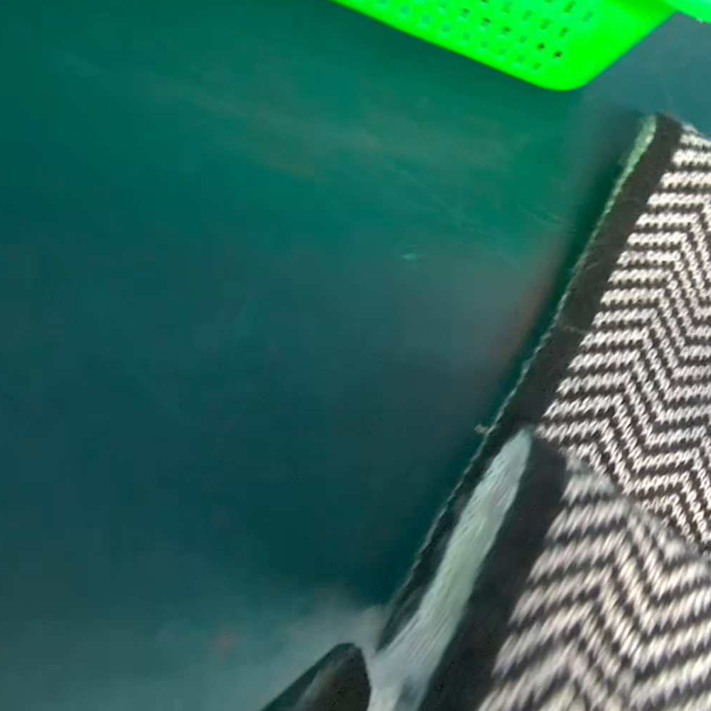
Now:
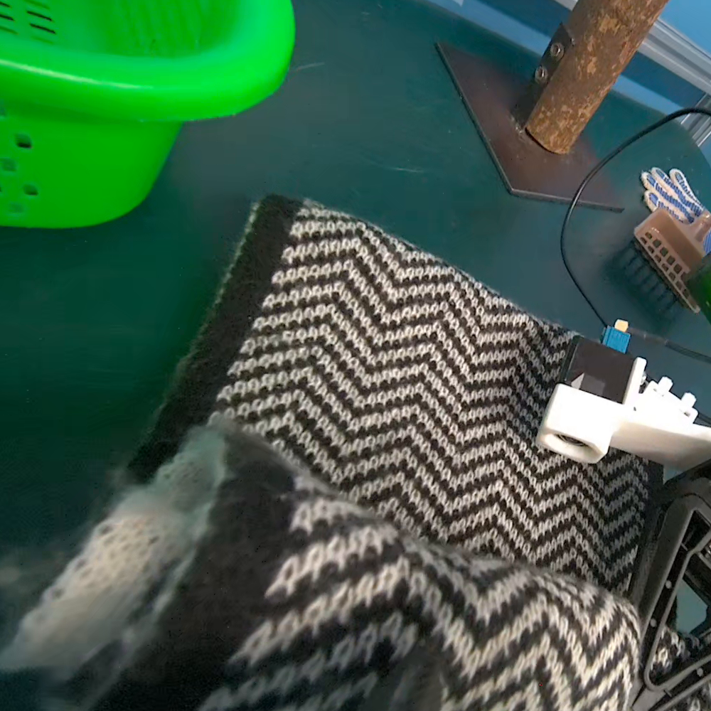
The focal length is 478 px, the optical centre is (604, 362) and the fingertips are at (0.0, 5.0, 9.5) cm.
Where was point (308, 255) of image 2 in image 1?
[679, 183]
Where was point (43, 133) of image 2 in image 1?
[603, 11]
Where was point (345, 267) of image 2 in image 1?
[702, 201]
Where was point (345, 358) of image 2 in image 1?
[685, 287]
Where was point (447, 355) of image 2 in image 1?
out of view
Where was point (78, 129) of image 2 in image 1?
[624, 11]
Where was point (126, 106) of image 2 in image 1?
out of view
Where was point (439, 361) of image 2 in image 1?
out of view
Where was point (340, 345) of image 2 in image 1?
[684, 274]
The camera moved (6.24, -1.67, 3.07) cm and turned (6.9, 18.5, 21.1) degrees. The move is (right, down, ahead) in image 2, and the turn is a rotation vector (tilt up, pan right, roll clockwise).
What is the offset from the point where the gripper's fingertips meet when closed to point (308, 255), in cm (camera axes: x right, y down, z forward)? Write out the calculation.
Same point in image 1: (679, 183)
Lens distortion: small
With the camera's turn undone = (679, 183) rotated by (-6.9, -18.5, -21.1) degrees = (468, 256)
Shift in x = 468 − 308 = 160 px
Pixels from centre = 468 − 604 = -136 px
Depth = (focal length × move right − pixels from centre × move ahead) ÷ shift = (478 × 6.24 − (-136) × 3.07) ÷ 160 = (2982.72 − (-417.52)) ÷ 160 = 3400.24 ÷ 160 = 21.3 cm
Right of the camera ≈ -13.3 cm
Down from the camera ≈ -4.5 cm
From the fingertips = (right, down, depth) − fingertips = (-13.3, -4.5, 21.3) − (0.0, 5.0, 9.5) = (-13.3, -9.5, 11.8) cm
Is that point where the fingertips would close? no
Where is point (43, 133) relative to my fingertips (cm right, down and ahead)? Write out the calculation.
Same point in image 1: (603, 11)
Lens distortion: small
With the camera's turn undone = (603, 11) rotated by (-6.9, -18.5, -21.1) degrees = (330, 116)
Shift in x = 330 − 43 = 287 px
Pixels from centre = 330 − 604 = -274 px
Depth = (focal length × move right − pixels from centre × move ahead) ÷ shift = (478 × 6.24 − (-274) × 3.07) ÷ 287 = (2982.72 − (-841.18)) ÷ 287 = 3823.9 ÷ 287 = 13.3 cm
Right of the camera ≈ -15.6 cm
Down from the camera ≈ -6.0 cm
From the fingertips = (right, down, depth) − fingertips = (-15.6, -6.0, 13.3) − (0.0, 5.0, 9.5) = (-15.6, -11.0, 3.8) cm
Is that point where the fingertips would close? no
